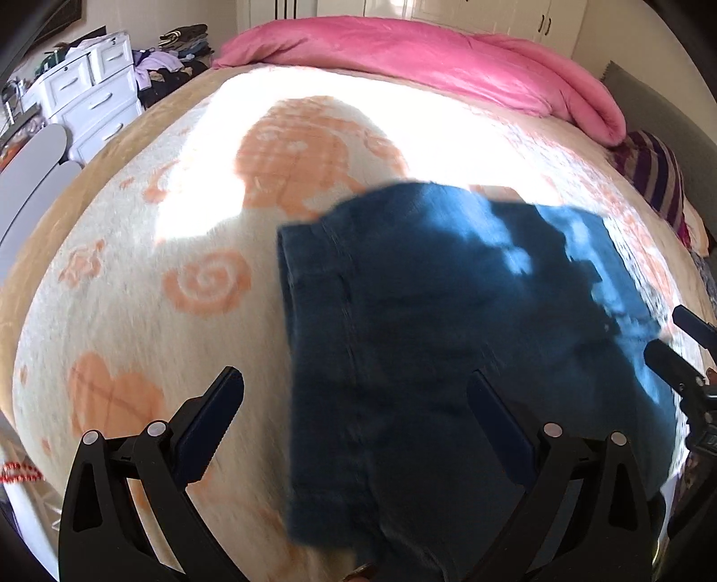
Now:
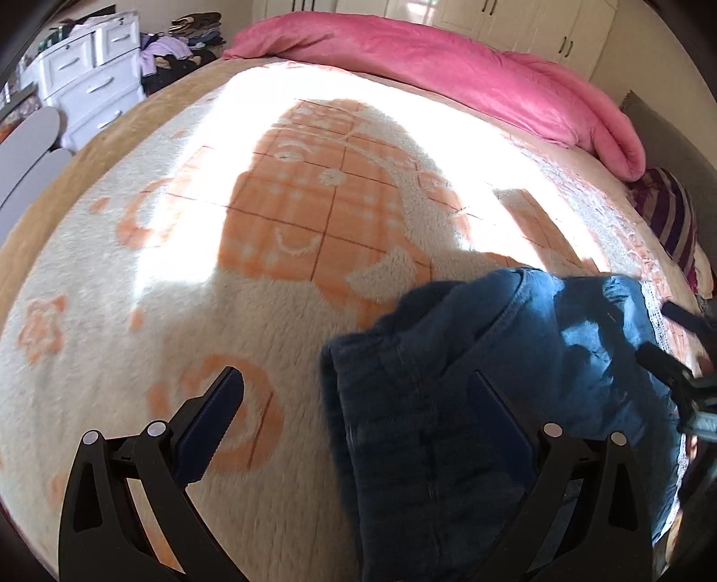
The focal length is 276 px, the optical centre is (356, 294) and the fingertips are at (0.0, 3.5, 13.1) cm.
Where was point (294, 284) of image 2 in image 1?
[266, 207]
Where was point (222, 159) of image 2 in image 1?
[218, 143]
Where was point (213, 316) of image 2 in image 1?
[213, 234]
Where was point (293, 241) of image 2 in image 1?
[267, 184]
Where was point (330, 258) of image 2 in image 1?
[292, 190]
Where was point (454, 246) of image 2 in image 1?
[387, 179]
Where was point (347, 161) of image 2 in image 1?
[310, 135]
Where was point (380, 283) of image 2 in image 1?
[325, 201]
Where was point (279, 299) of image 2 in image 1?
[256, 215]
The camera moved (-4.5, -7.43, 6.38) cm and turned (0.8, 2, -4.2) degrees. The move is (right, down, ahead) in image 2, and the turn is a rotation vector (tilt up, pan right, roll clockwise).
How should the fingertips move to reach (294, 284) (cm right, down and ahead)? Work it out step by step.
In image 1: (266, 207)
Lens distortion: too large to triangulate
Depth ≈ 15.9 cm
Right of the camera = (x - centre x) * depth / focal length = (294 - 356) * 15.9 / 276 = -3.6 cm
Down from the camera = (y - centre y) * depth / focal length = (284 - 294) * 15.9 / 276 = -0.6 cm
Offset = (right, down, depth) - fingertips = (-3.6, -0.6, 15.9) - (0.0, 3.5, 13.1) = (-3.6, -4.1, 2.8) cm
Between the fingers? no
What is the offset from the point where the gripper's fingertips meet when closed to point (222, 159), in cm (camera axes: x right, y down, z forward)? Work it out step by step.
In image 1: (218, 143)
Lens distortion: too large to triangulate
Depth ≈ 21.3 cm
Right of the camera ≈ -12.5 cm
Down from the camera ≈ -12.7 cm
Offset = (right, down, depth) - fingertips = (-12.5, -12.7, 21.3) - (0.0, 3.5, 13.1) = (-12.5, -16.2, 8.2) cm
Between the fingers? no
